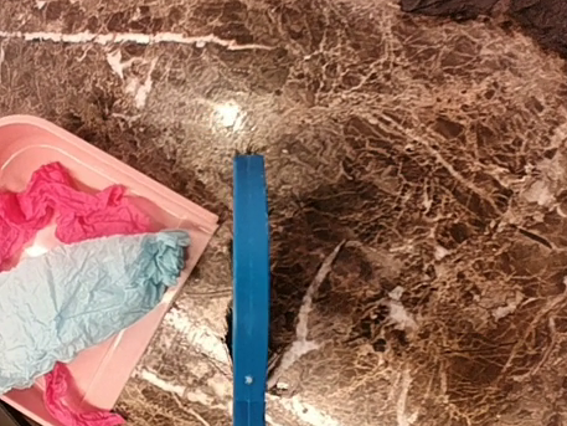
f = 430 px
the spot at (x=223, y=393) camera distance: 0.180 m
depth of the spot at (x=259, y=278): 0.089 m
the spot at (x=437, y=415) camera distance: 0.160 m
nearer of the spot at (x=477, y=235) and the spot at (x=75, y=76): the spot at (x=477, y=235)
